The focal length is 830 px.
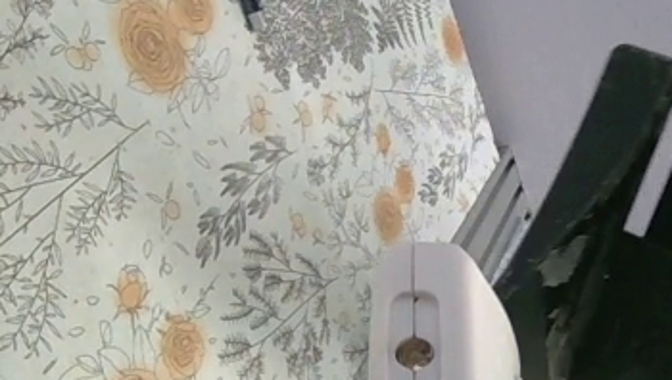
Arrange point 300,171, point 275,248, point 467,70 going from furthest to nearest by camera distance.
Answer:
point 467,70
point 300,171
point 275,248

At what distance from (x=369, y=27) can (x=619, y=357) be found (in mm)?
410

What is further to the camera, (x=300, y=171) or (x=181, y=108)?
(x=300, y=171)

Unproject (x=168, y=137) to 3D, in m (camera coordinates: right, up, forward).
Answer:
(-0.076, 0.023, 0.412)

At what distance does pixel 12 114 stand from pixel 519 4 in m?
0.50

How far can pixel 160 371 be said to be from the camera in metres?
0.38

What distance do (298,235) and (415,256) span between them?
0.37 metres

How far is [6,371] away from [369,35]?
361mm

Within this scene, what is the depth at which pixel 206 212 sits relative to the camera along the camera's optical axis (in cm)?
42.4

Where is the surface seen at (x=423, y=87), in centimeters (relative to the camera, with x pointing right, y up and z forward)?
(7.0, 7.9, 66.1)

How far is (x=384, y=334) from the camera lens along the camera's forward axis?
11.1 centimetres

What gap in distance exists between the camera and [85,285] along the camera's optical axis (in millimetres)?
355

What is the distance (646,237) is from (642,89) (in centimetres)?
4.6

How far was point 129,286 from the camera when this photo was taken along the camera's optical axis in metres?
0.37

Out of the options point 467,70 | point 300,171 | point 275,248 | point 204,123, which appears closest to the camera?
point 204,123

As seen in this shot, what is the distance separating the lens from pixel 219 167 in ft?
1.44

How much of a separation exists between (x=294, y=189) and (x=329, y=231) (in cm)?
3.9

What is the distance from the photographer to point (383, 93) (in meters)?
0.60

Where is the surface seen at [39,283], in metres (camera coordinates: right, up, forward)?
(-0.112, -0.037, 0.337)

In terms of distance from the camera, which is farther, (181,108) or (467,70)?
(467,70)

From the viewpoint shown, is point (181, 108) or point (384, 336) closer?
point (384, 336)

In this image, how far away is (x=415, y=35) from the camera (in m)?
0.66

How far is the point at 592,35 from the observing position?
72.1 centimetres
